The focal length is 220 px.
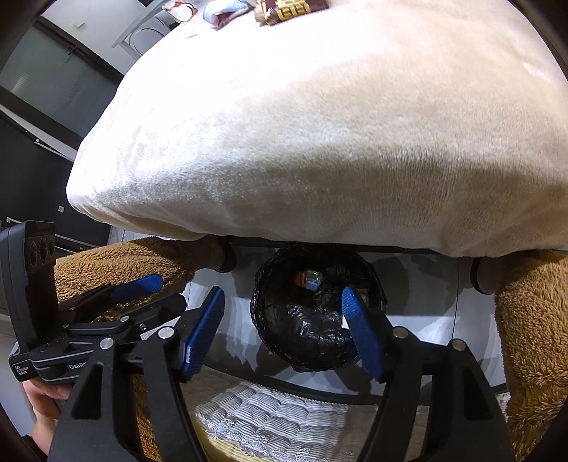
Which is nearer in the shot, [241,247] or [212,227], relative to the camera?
[212,227]

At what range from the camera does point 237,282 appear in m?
0.615

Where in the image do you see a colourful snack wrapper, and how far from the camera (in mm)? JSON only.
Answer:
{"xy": [310, 279], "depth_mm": 491}

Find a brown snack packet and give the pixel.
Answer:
(287,7)

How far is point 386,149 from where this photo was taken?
0.076 m

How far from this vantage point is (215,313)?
0.103 metres

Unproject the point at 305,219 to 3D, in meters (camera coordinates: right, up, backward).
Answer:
(0.017, 0.011, -0.147)

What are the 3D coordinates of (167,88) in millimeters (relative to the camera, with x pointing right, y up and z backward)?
(-97, 125, -135)

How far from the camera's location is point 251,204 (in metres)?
0.139

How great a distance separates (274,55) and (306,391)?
625 mm

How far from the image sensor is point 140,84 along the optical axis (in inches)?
7.50

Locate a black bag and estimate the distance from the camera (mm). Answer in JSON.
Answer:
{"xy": [305, 338], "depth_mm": 468}

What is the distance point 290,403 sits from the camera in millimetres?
313

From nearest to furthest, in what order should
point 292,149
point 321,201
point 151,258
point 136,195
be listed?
point 292,149
point 321,201
point 136,195
point 151,258

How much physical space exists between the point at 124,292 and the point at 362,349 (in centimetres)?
21.0

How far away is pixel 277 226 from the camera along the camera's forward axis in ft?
0.574

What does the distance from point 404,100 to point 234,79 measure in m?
0.094

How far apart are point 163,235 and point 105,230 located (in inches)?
51.59

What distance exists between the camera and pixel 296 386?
18.48 inches

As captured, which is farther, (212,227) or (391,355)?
(212,227)
